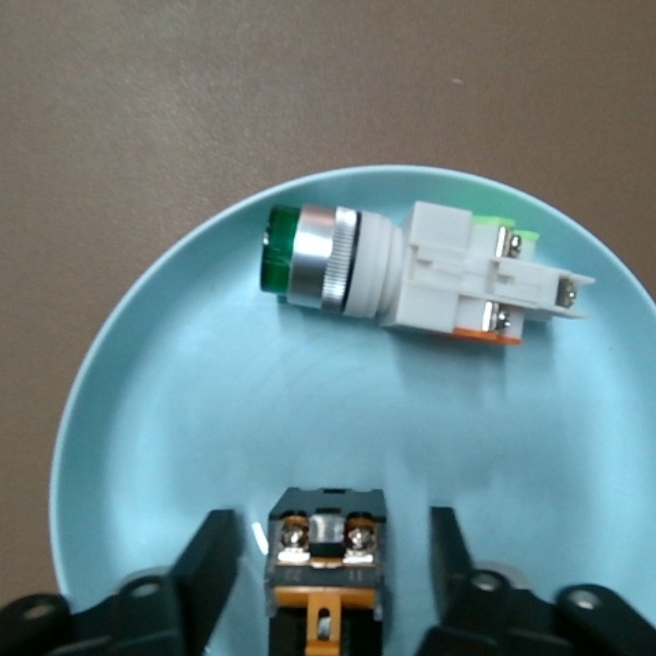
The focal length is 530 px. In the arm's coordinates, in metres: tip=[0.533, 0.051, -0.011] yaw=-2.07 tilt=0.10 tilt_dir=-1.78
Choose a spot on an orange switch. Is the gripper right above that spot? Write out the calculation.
Orange switch: at (324, 567)
Where the gripper would land: (333, 533)
Offset right in the image ≈ -0.003 m
Offset up in the image ≈ 0.008 m, after correcting for the viewing angle (in raw pixels, the point is below the landing spot)
Image right, in the arm's axes = (cos(yaw), sin(yaw)) = (cos(-2.07), sin(-2.07)) = (-0.479, -0.878)
Image up, in the arm's axes = (-sin(yaw), cos(yaw)) = (0.878, -0.479)
Move = offset right · image right + offset up · image up = -0.003 · (-0.479, -0.878) + 0.008 · (0.878, -0.479) = (0.008, -0.001) m
New position = tip + move = (0.533, 0.051) + (0.008, -0.001) = (0.541, 0.050) m
Distance to move = √(0.008² + (-0.001)²) = 0.008 m
Lined up (within 0.02 m)? 0.008 < 0.02, so yes
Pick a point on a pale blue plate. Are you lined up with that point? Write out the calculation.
Pale blue plate: at (171, 354)
Where the gripper would land: (333, 533)
Offset right in the image ≈ -0.046 m
Offset up in the image ≈ 0.057 m
Image right, in the arm's axes = (cos(yaw), sin(yaw)) = (cos(-2.07), sin(-2.07)) = (-0.479, -0.878)
Image up, in the arm's axes = (-sin(yaw), cos(yaw)) = (0.878, -0.479)
Move = offset right · image right + offset up · image up = -0.046 · (-0.479, -0.878) + 0.057 · (0.878, -0.479) = (0.072, 0.013) m
New position = tip + move = (0.533, 0.051) + (0.072, 0.013) = (0.605, 0.064) m
Distance to move = √(0.072² + 0.013²) = 0.073 m
Lined up (within 0.02 m)? 0.073 ≥ 0.02, so no
